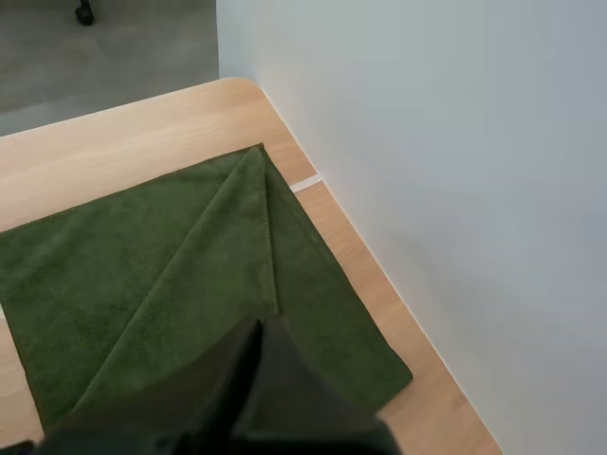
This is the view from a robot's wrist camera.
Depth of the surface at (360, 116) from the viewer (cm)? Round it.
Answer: 39
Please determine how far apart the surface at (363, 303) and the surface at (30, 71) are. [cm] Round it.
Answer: 158
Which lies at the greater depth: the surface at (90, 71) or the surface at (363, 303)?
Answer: surface at (90, 71)
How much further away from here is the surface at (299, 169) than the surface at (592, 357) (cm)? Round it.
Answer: 25
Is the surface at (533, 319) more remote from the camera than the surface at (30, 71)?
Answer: no
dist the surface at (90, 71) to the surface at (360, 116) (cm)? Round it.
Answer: 144
